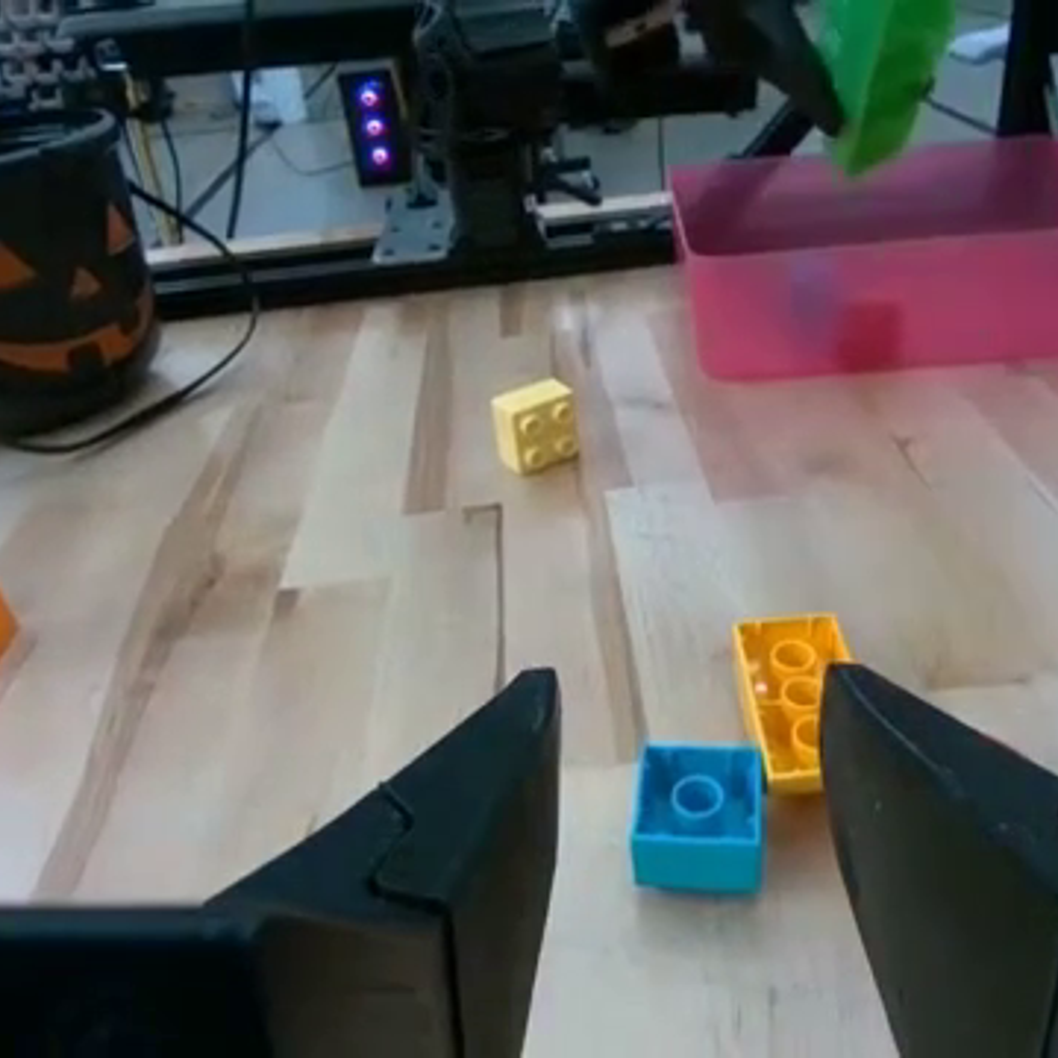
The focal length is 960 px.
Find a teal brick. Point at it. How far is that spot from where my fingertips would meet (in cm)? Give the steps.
Where the fingertips would meet: pixel (699, 704), depth: about 11.0 cm
Teal brick: pixel (697, 815), depth: about 23.6 cm
Ahead = object depth - fingertip depth = 23.6 - 11.0 = 12.6 cm
Right of the fingertips: about 1.1 cm
Down from the fingertips: about 5.0 cm
Straight-line distance = sqrt(ahead^2 + right^2 + down^2) = sqrt(12.6^2 + 1.1^2 + 5.0^2) = 13.6 cm
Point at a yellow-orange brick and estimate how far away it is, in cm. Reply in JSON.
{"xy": [789, 697], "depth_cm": 26.8}
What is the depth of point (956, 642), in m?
0.313
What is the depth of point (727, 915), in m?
0.237
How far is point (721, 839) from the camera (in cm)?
22.8
